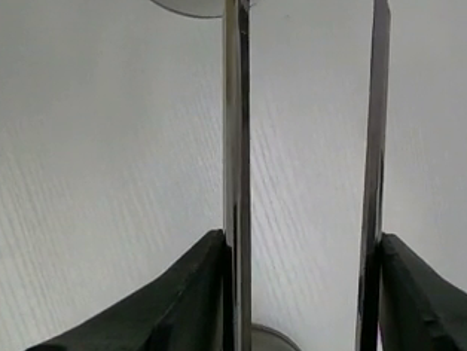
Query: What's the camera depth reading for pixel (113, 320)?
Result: 9.1 cm
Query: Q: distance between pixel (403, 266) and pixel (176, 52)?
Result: 25.0 cm
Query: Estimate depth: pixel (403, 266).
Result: 11.2 cm
